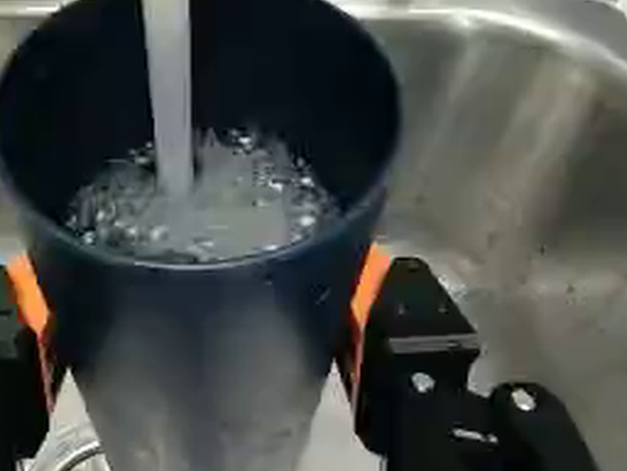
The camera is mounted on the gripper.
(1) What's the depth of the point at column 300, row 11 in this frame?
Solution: ~12.0 centimeters.
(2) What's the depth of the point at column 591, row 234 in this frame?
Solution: ~34.2 centimeters.
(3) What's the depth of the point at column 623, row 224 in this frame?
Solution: ~32.2 centimeters.
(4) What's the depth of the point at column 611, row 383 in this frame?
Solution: ~33.3 centimeters.
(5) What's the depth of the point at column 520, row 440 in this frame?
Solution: ~12.9 centimeters.
